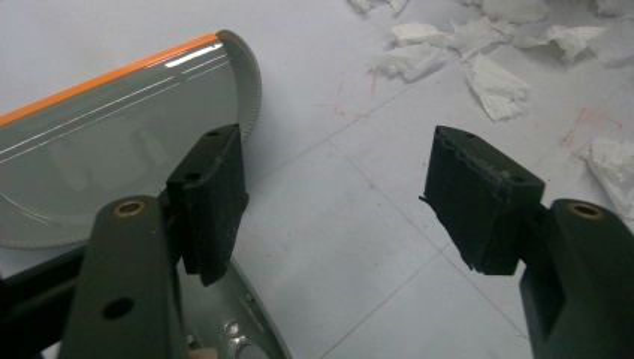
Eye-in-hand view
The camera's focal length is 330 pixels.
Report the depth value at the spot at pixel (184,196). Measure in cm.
7.8 centimeters.
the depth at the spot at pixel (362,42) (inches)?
10.0 inches.
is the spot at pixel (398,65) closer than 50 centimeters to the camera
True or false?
True.
